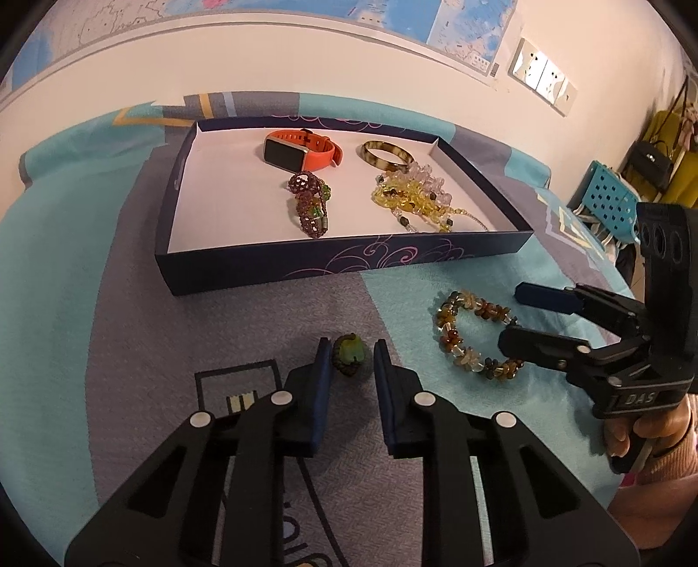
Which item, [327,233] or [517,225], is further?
[517,225]

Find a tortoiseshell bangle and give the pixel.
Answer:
[388, 156]

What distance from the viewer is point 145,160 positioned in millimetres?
187

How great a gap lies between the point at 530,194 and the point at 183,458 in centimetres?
52.6

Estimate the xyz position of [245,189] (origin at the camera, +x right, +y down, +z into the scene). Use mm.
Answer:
(-81, -70, 186)

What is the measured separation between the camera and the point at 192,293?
12.5 cm

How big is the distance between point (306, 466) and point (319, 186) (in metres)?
0.173

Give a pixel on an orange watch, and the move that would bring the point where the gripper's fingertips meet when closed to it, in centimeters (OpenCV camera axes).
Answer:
(301, 150), offset (-4.0, -14.0, 6.6)

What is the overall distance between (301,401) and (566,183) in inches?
36.50

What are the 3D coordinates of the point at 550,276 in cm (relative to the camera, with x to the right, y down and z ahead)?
(21.3, -0.5, 22.8)

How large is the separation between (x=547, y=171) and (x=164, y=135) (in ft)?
2.533

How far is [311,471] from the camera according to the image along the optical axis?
0.090 metres

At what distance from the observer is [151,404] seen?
0.281 feet

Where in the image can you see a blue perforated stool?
(611, 199)

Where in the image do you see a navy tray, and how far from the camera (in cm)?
[344, 264], 15.3 cm

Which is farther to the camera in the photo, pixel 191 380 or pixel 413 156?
pixel 413 156

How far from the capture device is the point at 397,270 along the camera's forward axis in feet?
0.573

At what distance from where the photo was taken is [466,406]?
0.407 feet

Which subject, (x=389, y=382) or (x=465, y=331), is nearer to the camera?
(x=389, y=382)

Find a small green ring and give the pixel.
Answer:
[349,354]

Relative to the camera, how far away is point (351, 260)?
6.01 inches

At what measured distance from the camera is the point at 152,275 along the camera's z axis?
124 millimetres
